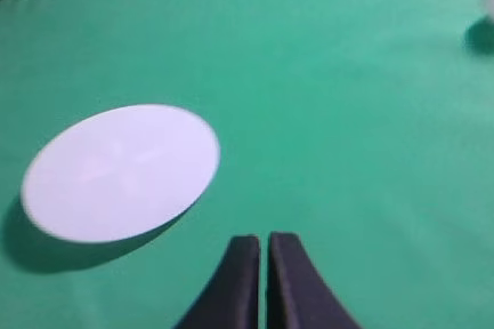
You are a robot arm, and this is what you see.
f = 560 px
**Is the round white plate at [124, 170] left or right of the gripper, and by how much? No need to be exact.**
I'd say 3 in left.

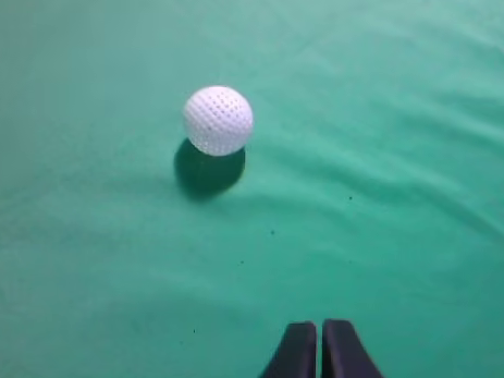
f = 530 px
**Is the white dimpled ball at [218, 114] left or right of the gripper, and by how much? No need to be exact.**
I'd say 2 in left.

